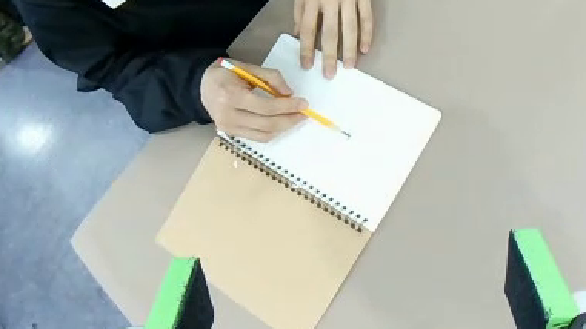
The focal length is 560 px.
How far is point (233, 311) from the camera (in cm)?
56.2
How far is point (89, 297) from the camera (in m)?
1.566
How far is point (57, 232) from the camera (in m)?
1.665
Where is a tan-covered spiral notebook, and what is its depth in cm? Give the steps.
Location: (309, 174)
Edges: (227, 294), (362, 74)
Size in the image = √((362 − 227)² + (294 − 74)²) = 258 px
Real size ≈ 28.0 cm
Depth = focal length × real size ÷ size in the image = 560 × 28.0 ÷ 258 = 60.8 cm
